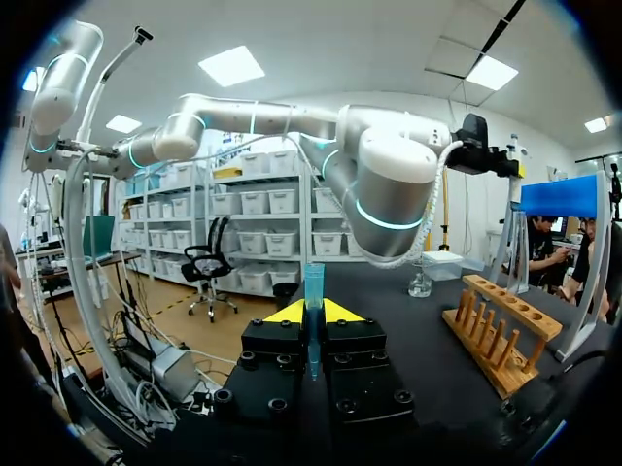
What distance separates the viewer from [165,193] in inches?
99.74

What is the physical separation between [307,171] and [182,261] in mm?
2088

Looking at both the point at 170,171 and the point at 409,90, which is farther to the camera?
the point at 170,171

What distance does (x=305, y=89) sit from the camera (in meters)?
2.32

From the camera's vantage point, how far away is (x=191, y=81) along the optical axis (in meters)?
1.73

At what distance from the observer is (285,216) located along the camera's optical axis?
2009 millimetres

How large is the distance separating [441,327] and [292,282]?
1890 millimetres

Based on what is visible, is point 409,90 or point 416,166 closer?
point 416,166

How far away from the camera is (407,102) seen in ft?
7.21

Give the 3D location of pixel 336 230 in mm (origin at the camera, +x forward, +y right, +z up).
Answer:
(2187, 233, -41)

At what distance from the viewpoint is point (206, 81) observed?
1817 millimetres

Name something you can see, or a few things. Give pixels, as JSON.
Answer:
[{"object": "small glass vessel", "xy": [421, 282]}, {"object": "blue stand", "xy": [558, 194]}]

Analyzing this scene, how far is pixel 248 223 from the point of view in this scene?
7.909 ft

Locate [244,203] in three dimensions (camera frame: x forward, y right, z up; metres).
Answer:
(2.069, -0.742, 0.246)

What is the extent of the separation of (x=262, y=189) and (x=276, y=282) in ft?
3.80

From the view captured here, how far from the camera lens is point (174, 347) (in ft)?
2.33

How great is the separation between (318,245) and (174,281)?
6.983ft

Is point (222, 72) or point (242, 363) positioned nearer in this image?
point (242, 363)
